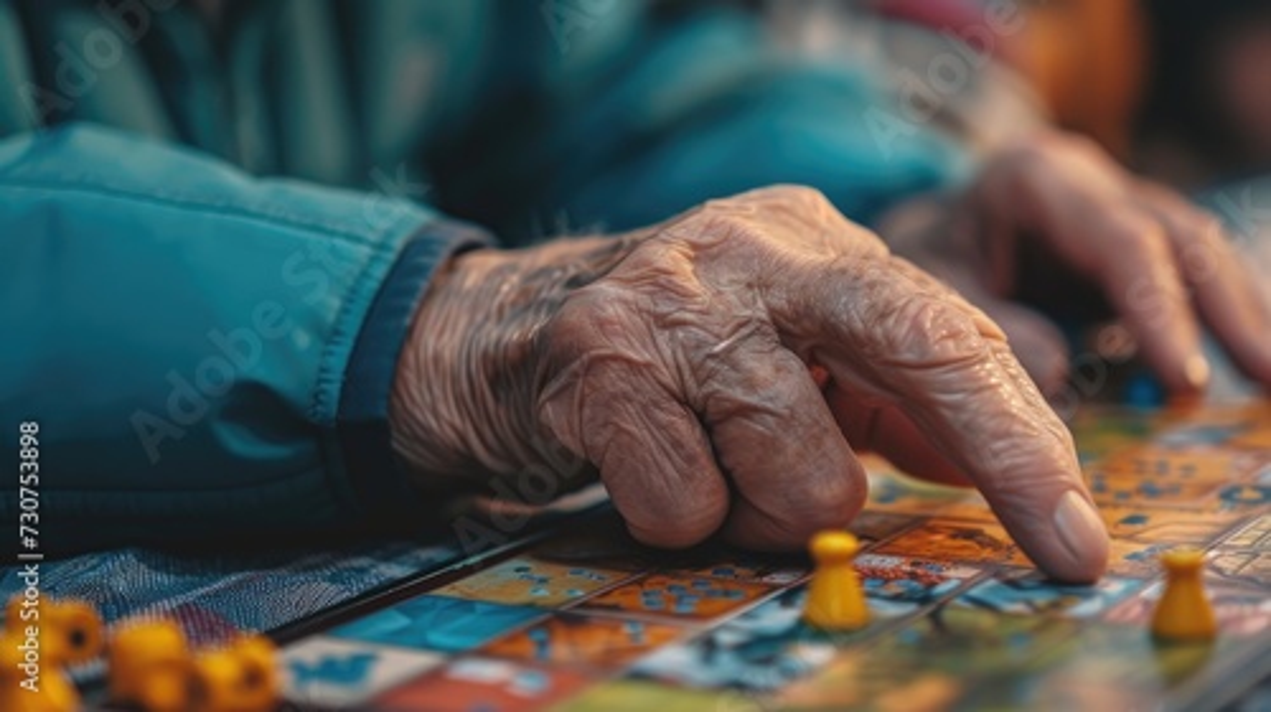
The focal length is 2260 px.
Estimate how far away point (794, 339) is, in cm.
62.9
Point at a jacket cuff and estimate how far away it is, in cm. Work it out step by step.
Pixel: (382, 367)
Opposite edges: (359, 507), (428, 225)
Size in the image = √((428 - 359)² + (507 - 225)²) = 290 px
Physical size ≈ 8.7 cm
Depth = focal length · physical size / size in the image = 2260 · 8.7 / 290 = 67.8 cm
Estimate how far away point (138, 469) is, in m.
0.660
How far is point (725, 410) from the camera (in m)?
0.622
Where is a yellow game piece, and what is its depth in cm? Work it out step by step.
Pixel: (835, 586)
Opposite edges: (832, 532), (840, 629)
Size in the image = √((840 - 832)² + (629 - 532)²) = 97 px
Physical size ≈ 2.4 cm
Depth = focal length · physical size / size in the image = 2260 · 2.4 / 97 = 55.9 cm
